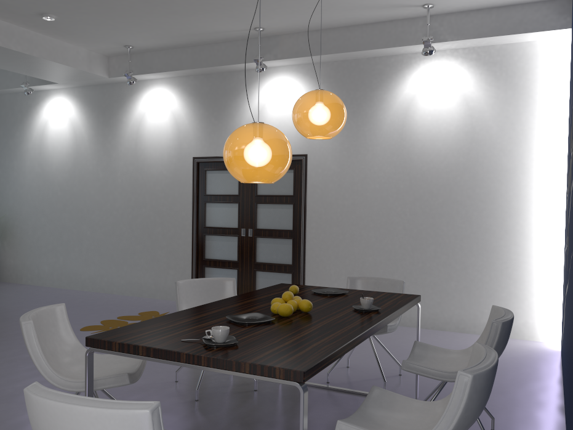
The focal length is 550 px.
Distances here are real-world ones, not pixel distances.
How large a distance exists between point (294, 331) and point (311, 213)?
14.0 feet

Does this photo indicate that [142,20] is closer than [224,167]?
Yes

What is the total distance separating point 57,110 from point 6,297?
9.95 ft

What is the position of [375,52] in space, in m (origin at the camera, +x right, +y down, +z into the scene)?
(1.04, -1.89, 6.36)

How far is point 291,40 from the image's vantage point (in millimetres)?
6692

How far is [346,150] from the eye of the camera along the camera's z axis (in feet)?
22.0

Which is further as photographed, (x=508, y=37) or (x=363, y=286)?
(x=508, y=37)

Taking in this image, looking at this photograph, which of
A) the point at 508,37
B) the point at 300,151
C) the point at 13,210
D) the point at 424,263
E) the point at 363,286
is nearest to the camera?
the point at 363,286

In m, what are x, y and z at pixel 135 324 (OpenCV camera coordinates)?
(-0.78, 0.57, 2.83)

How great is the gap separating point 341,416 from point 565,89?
418 cm

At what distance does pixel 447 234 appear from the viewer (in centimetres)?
618

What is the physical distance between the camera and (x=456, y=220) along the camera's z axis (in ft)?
20.1

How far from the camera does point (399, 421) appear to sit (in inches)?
95.1

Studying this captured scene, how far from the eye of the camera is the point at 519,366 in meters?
4.85

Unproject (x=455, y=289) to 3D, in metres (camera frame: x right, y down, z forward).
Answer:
(1.92, 0.84, 6.15)

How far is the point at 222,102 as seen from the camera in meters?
7.49

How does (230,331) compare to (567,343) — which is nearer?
(230,331)

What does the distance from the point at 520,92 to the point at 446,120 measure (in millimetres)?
813

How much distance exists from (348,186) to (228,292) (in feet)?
8.93

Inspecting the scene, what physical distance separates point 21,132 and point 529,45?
309 inches

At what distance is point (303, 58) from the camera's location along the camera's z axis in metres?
6.67

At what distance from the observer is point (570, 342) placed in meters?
3.26

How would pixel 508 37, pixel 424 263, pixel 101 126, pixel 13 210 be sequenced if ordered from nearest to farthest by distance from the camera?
pixel 508 37 → pixel 424 263 → pixel 101 126 → pixel 13 210
